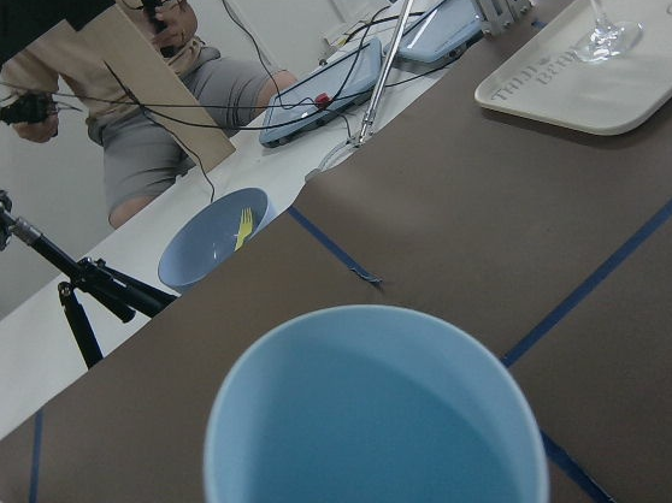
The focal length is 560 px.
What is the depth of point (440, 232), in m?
0.533
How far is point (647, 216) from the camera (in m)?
0.421
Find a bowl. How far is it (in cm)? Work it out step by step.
Pixel: (205, 241)
Endpoints: (160, 279), (264, 191)
Size in pixels = sqrt((264 - 160)^2 + (279 - 191)^2) = 136 px
Physical size: about 19.6 cm
Distance from the camera = focal length * physical size / size in pixels = 560 * 19.6 / 136 = 80.7 cm
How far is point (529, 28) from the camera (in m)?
0.723
